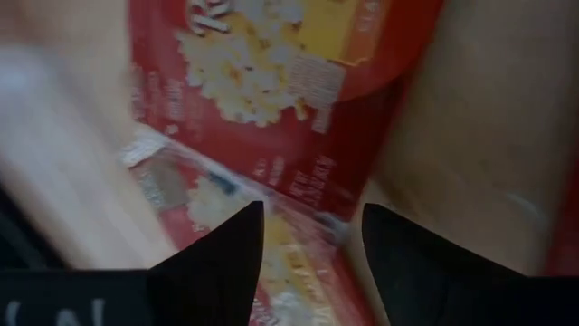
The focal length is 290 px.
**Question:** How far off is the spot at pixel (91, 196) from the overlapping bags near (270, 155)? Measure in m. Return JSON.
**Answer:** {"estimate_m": 0.197}

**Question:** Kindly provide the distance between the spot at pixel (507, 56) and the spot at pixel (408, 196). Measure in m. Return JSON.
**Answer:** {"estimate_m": 0.050}

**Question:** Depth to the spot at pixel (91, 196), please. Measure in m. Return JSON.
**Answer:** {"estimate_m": 0.226}

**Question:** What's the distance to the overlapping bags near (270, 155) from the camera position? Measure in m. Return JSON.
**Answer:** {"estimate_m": 0.099}

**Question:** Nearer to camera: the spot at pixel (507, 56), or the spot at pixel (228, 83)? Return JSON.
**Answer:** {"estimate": "spot at pixel (507, 56)"}

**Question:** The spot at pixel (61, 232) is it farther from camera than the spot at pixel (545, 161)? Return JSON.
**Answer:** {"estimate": true}

